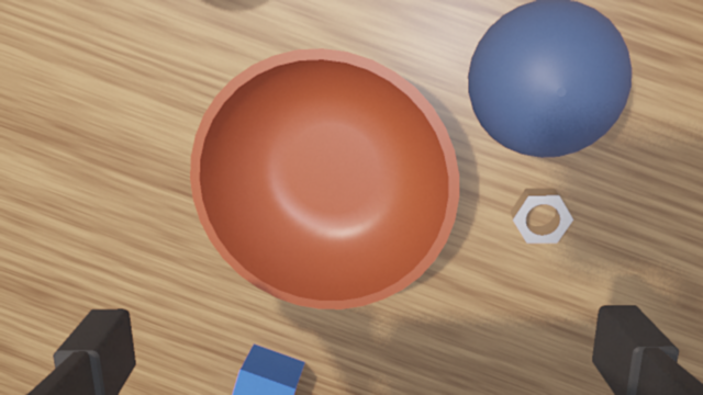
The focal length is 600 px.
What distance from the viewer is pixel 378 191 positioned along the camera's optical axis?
7.94 inches

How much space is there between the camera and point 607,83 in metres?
0.147

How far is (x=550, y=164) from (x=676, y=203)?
0.042 metres

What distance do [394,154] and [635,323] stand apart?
91 millimetres

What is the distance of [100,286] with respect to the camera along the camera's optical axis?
23.4cm

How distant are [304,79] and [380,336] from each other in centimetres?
9.9

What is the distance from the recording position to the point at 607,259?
0.203 m

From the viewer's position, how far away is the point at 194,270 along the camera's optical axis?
22.6 cm

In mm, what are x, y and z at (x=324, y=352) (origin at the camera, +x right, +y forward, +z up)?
(-10, 229, -59)

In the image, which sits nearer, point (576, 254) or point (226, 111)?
point (226, 111)

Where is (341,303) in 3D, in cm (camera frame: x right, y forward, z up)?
(-0.3, 19.3, -3.4)

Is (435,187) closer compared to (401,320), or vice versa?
(435,187)

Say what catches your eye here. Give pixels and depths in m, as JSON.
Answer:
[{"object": "nut", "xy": [548, 229], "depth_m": 0.197}, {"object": "ball", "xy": [549, 78], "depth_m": 0.146}, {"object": "bowl", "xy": [324, 179], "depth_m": 0.203}]

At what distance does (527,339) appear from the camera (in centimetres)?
21.6

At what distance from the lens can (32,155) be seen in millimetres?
219

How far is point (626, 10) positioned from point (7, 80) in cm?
20.5

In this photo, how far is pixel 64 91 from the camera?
210 mm

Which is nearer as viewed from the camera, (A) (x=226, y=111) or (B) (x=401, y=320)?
(A) (x=226, y=111)
